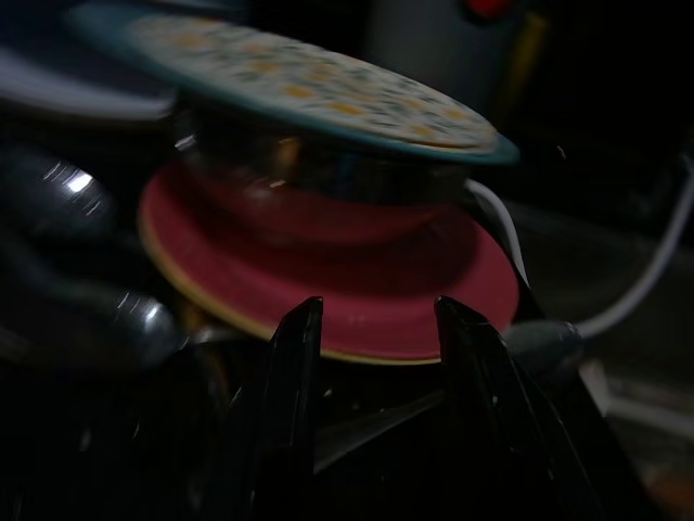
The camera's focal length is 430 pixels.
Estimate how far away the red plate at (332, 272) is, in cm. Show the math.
True span ≈ 18.2 cm
Edges: (145, 243), (516, 302)
Span in the image = sqrt((516 - 145)^2 + (302 - 243)^2) = 376 px
Depth = focal length * true span / span in the image = 430 * 18.2 / 376 = 20.8 cm
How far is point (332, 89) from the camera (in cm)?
21.2
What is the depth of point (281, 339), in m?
0.09
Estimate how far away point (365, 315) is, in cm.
20.0
